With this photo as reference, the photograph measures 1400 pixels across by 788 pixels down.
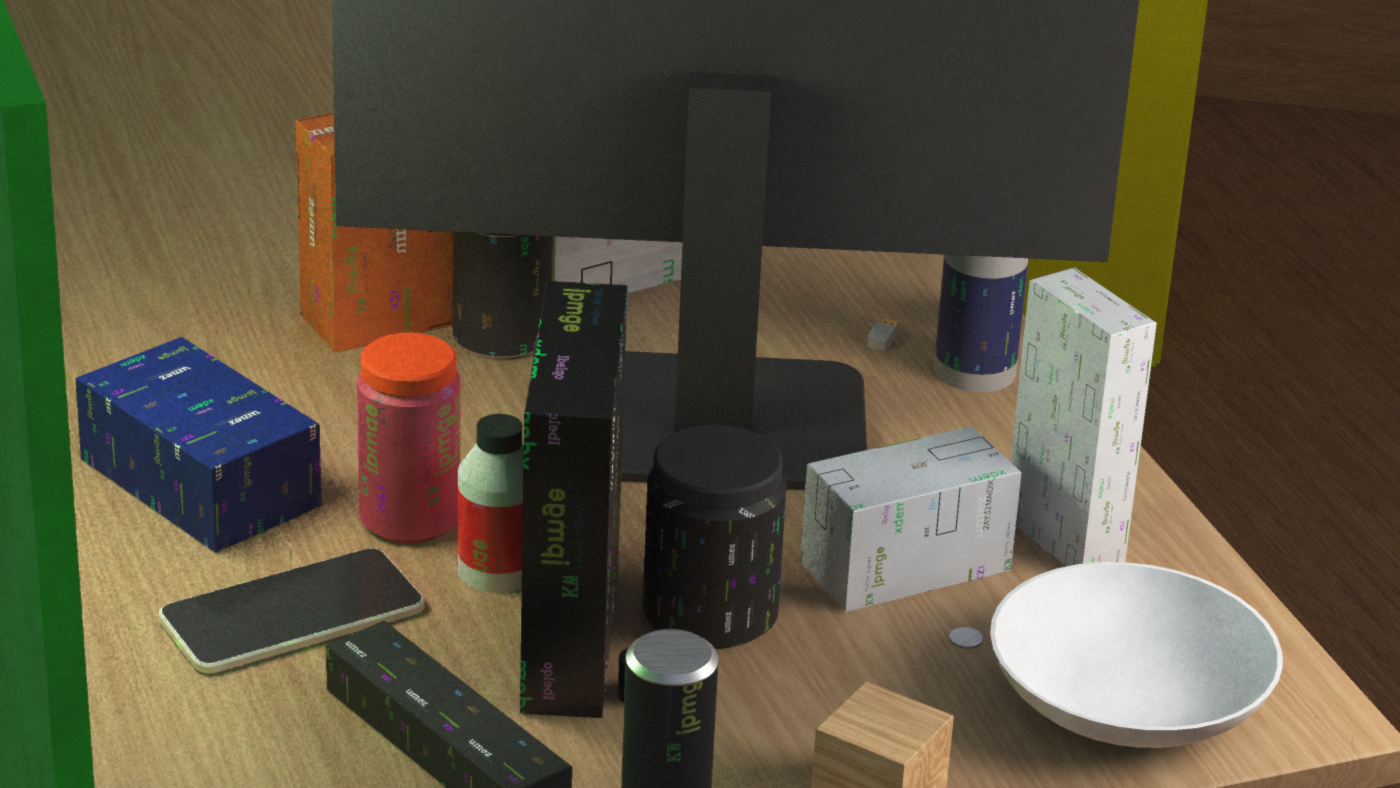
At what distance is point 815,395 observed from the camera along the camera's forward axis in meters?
2.303

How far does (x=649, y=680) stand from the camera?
5.856 ft

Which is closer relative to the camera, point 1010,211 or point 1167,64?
point 1010,211

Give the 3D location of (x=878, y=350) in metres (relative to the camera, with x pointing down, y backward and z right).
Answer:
(-0.033, -2.384, 0.135)

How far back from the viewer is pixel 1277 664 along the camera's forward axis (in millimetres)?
1975

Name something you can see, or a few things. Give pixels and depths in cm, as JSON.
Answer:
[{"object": "box", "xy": [1080, 417], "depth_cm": 208.2}]

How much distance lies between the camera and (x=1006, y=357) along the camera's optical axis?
2329 millimetres

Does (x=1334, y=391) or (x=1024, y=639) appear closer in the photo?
(x=1024, y=639)

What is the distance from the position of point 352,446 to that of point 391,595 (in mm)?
202

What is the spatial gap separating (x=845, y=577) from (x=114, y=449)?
512 mm

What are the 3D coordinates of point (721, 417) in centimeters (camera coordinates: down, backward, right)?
(1.7, -224.3, 1.5)

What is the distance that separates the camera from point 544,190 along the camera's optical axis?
85.99 inches

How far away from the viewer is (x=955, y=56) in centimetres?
212.6

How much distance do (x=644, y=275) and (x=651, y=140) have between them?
294 mm

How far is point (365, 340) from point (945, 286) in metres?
0.433

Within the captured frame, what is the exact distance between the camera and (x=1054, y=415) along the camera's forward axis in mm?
2107

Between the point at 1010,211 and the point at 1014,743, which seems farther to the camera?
the point at 1010,211

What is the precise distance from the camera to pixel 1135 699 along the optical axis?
2003 mm
